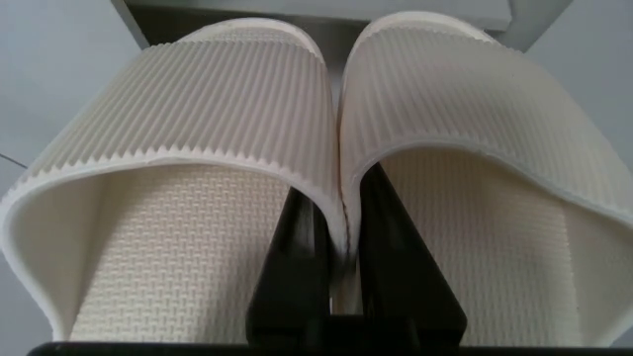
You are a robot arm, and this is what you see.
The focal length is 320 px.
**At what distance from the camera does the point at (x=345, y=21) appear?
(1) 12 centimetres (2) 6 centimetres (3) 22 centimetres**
3

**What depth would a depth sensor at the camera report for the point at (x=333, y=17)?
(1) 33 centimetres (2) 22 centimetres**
2

